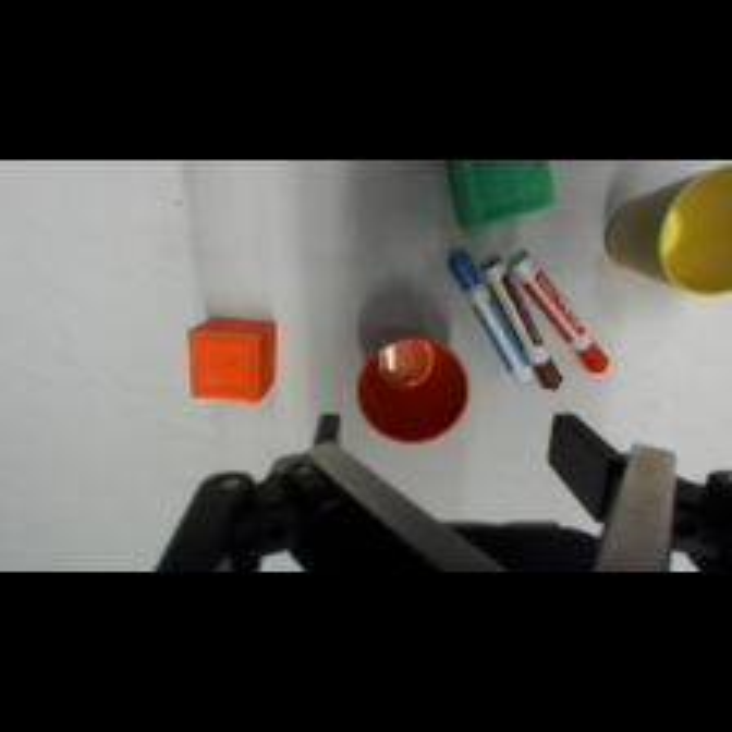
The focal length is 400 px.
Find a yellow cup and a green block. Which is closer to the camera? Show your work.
Yellow cup: at (681, 233), depth ≈ 31.3 cm
Green block: at (485, 191), depth ≈ 26.5 cm
Depths: 26.5 < 31.3
Answer: green block
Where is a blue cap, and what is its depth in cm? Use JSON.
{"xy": [462, 269], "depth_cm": 31.5}
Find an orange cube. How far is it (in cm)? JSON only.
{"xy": [230, 361], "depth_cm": 30.6}
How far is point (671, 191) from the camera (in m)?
0.249
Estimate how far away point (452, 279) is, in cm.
33.3
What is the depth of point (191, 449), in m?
0.385
